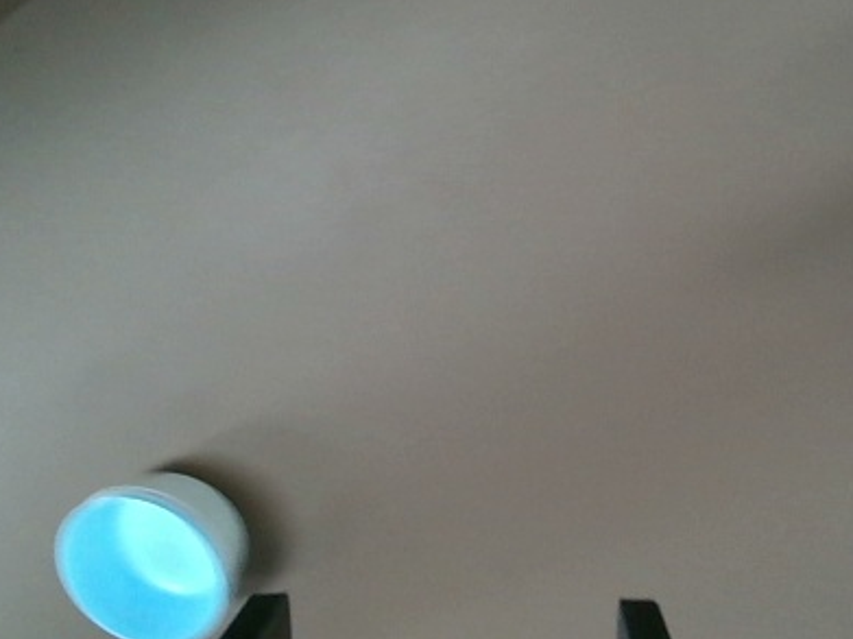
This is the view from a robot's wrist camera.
the blue bowl at pixel [138, 570] physical width ... 12.8 centimeters
